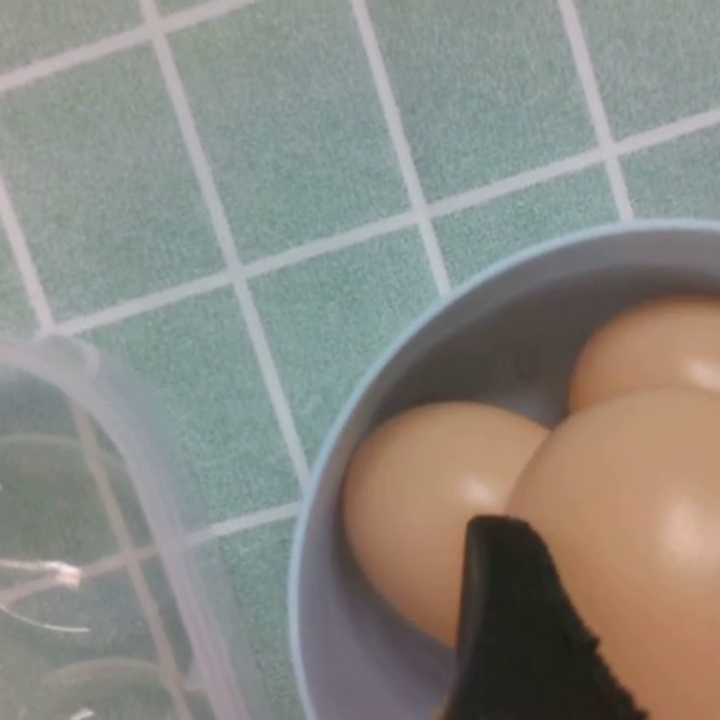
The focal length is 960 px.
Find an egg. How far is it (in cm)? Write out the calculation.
Pixel: (444, 465)
Opposite edges: (383, 595), (468, 402)
Size in the image = √((468 − 383)² + (595 − 402)²) = 211 px
Real size ≈ 3.4 cm
Depth = focal length × real size / size in the image = 960 × 3.4 / 211 = 15.5 cm
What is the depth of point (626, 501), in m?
0.116
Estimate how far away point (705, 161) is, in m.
0.183
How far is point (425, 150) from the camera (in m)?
0.182
